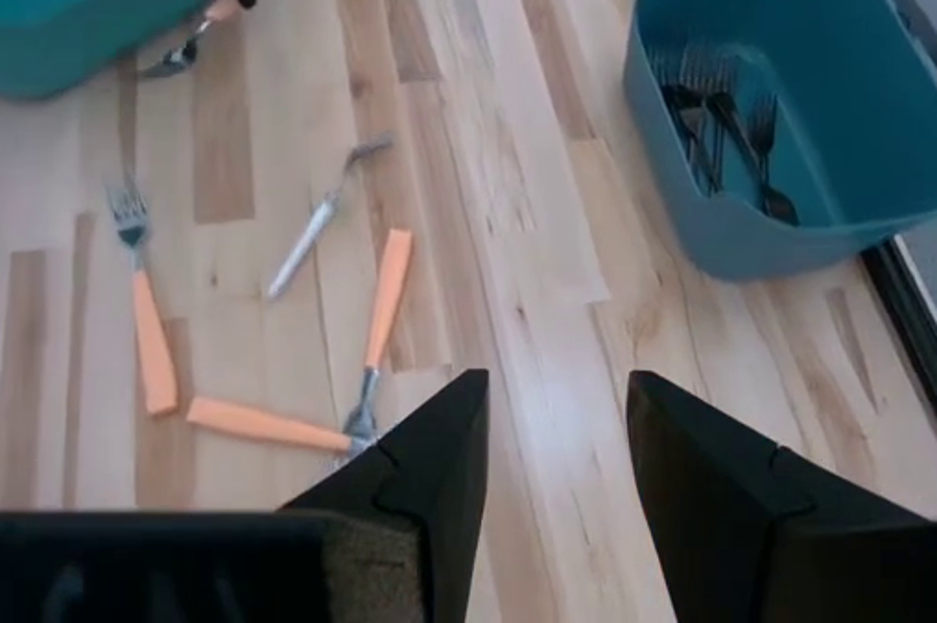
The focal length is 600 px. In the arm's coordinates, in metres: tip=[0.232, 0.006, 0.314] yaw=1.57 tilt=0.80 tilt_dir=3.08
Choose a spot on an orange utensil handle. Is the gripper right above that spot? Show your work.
Orange utensil handle: at (399, 244)
Where the gripper would land: (492, 525)
Offset right in the image ≈ -0.075 m
Offset up in the image ≈ 0.203 m
Image right, in the arm's axes = (cos(yaw), sin(yaw)) = (cos(1.57), sin(1.57)) = (0.001, 1.000)
Image up, in the arm's axes = (-sin(yaw), cos(yaw)) = (-1.000, 0.001)
Move = offset right × image right + offset up × image up = -0.075 × (0.001, 1.000) + 0.203 × (-1.000, 0.001) = (-0.203, -0.075) m
Goal = tip + move = (0.232, 0.006) + (-0.203, -0.075) = (0.029, -0.069) m
Length of the move = √((-0.203)² + (-0.075)²) = 0.216 m
Lined up (within 0.02 m)? 0.216 ≥ 0.02, so no
